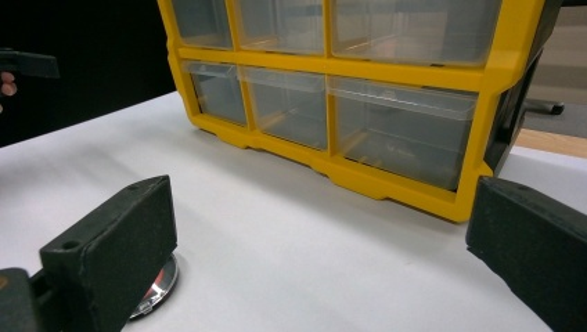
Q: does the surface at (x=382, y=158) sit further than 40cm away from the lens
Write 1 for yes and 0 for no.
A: 0
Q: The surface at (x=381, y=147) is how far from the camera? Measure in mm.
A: Approx. 261mm
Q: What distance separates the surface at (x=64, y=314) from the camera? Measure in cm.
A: Approx. 5.7cm
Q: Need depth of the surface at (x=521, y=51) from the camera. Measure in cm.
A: Approx. 16.0cm
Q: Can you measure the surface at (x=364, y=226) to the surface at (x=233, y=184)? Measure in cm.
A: Approx. 14.4cm
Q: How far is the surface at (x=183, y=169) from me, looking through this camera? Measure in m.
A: Approx. 0.357m
